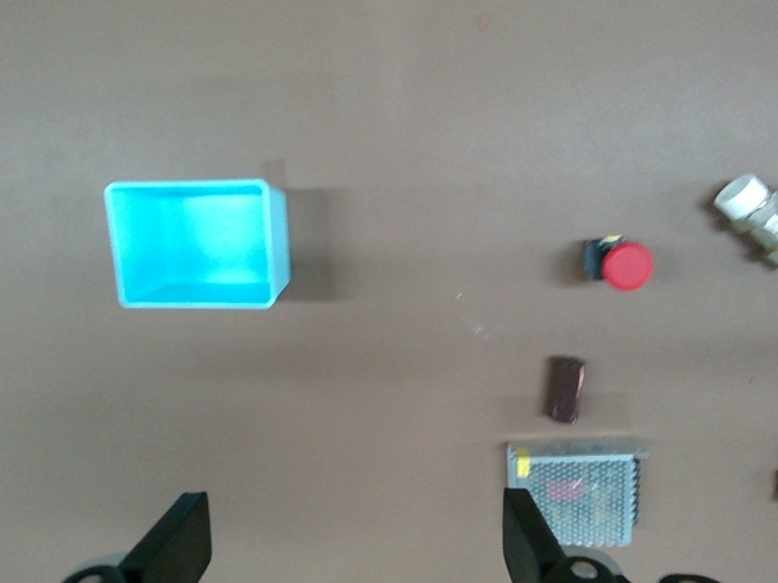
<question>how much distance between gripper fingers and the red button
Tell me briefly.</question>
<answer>Approximately 12.7 in.</answer>
